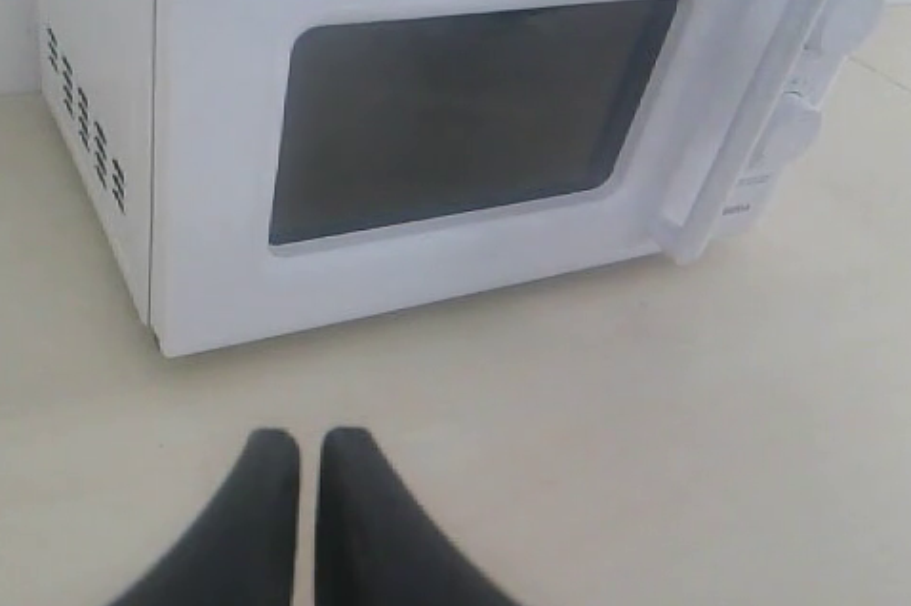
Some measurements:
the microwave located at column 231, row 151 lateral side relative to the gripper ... left
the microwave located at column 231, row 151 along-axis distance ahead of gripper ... 318 millimeters
